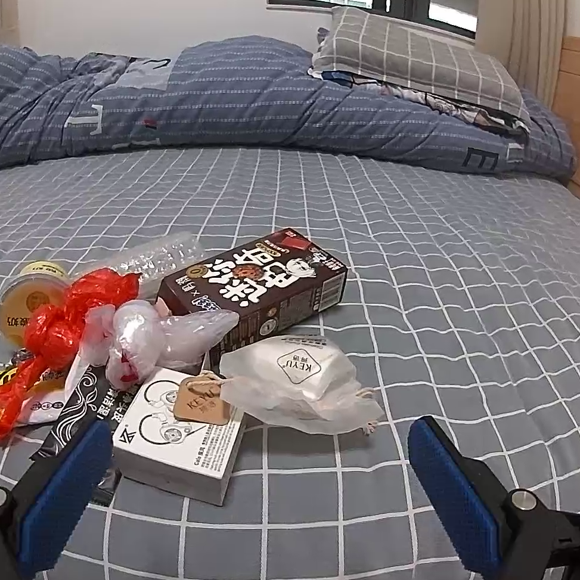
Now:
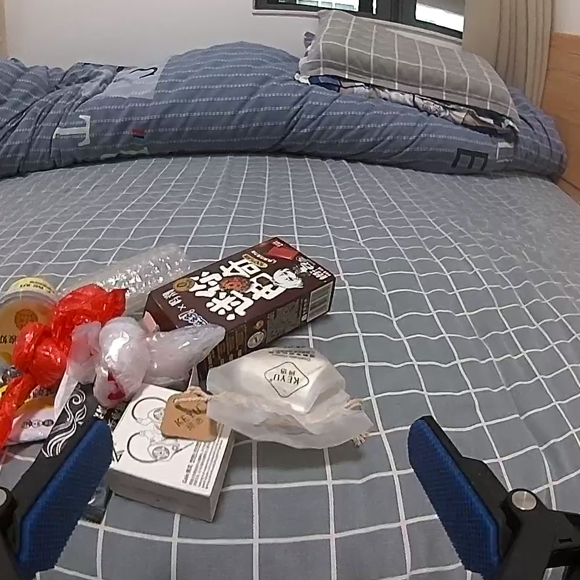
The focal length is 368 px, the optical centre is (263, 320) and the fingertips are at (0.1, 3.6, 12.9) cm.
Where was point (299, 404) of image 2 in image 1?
[311, 391]
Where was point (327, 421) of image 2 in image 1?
[338, 409]
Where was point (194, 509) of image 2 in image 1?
[205, 492]
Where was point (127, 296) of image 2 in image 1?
[140, 281]
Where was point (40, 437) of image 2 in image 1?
[50, 419]
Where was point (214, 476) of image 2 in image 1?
[226, 459]
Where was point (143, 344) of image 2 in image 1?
[158, 327]
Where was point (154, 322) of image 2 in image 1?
[166, 308]
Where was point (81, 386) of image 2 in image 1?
[92, 369]
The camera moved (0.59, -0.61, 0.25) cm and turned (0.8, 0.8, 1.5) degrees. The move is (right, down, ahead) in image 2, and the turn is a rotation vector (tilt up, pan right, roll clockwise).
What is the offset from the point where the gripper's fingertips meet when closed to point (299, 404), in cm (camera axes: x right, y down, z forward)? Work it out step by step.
Match in image 1: (311, 391)
Lens distortion: small
Without the rotation = (311, 391) rotated by (-0.8, -0.8, -1.5) degrees = (308, 395)
Parallax in x = 308 - 299 = 9 px, too small to triangulate
Depth: about 24.4 cm
Right of the camera = (x - centre x) * depth / focal length = (299 - 263) * 24.4 / 368 = 2.4 cm
Down from the camera = (y - centre y) * depth / focal length = (404 - 320) * 24.4 / 368 = 5.6 cm
Offset = (right, down, depth) - fingertips = (2.4, 5.6, 24.4) - (0.1, 3.6, 12.9) = (2.3, 2.0, 11.5) cm
If I closed now, would that point be between the fingertips? no
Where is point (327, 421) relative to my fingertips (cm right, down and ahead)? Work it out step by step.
Match in image 1: (338, 409)
Lens distortion: small
Without the rotation = (338, 409) rotated by (-0.8, -0.8, -1.5) degrees = (335, 412)
Parallax in y = 412 - 421 = -9 px, too small to triangulate
Depth: about 23.1 cm
Right of the camera: about 4.1 cm
Down from the camera: about 6.6 cm
Offset = (right, down, depth) - fingertips = (4.1, 6.6, 23.1) - (0.1, 3.6, 12.9) = (4.0, 3.0, 10.2) cm
If I closed now, would that point be between the fingertips? no
